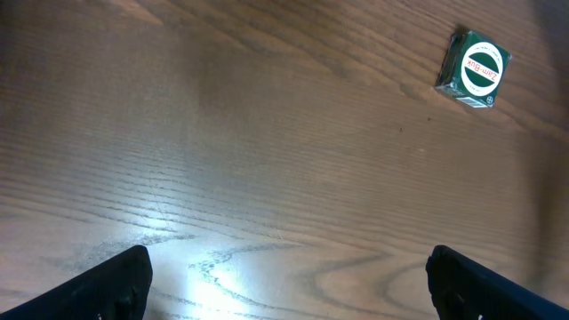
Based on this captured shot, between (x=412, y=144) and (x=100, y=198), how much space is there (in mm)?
320

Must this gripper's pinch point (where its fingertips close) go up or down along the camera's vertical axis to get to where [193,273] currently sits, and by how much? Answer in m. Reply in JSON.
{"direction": "down", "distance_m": 0.076}

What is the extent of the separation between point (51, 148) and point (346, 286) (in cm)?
31.9

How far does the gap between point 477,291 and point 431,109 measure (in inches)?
11.81

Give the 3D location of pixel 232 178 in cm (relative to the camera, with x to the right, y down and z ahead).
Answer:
(-5.3, 1.7, 28.0)

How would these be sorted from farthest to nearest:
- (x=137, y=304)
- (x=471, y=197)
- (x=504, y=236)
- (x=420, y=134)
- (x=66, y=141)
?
1. (x=504, y=236)
2. (x=471, y=197)
3. (x=420, y=134)
4. (x=66, y=141)
5. (x=137, y=304)

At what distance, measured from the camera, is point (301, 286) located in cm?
31.5

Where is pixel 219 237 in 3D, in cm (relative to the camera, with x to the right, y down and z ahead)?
(-6.7, 7.6, 28.4)

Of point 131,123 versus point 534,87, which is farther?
point 534,87

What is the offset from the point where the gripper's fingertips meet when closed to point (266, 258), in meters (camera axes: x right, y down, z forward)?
(-0.021, 0.067, 0.204)

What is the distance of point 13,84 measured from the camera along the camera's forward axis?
224 mm

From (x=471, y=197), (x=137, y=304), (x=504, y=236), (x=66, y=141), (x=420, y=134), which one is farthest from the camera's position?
(x=504, y=236)

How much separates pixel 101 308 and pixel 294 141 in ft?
0.755

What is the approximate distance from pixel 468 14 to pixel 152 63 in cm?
34.1

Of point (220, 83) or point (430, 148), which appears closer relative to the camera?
point (220, 83)

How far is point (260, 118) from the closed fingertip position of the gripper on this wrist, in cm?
19.9

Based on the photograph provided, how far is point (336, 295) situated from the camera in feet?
1.078

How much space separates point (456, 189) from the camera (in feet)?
1.161

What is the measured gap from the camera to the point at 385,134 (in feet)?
1.041

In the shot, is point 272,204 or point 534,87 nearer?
point 272,204

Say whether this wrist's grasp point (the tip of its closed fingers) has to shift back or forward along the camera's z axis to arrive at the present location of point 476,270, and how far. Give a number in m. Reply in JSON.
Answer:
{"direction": "back", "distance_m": 0.021}

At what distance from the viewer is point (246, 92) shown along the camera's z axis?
27.2cm

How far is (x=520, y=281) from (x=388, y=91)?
1.130 ft

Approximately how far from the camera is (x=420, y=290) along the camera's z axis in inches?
14.17

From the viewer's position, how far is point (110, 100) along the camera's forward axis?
0.798ft

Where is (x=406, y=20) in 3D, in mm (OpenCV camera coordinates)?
(128, -150, 306)

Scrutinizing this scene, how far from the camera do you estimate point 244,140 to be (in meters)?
0.278
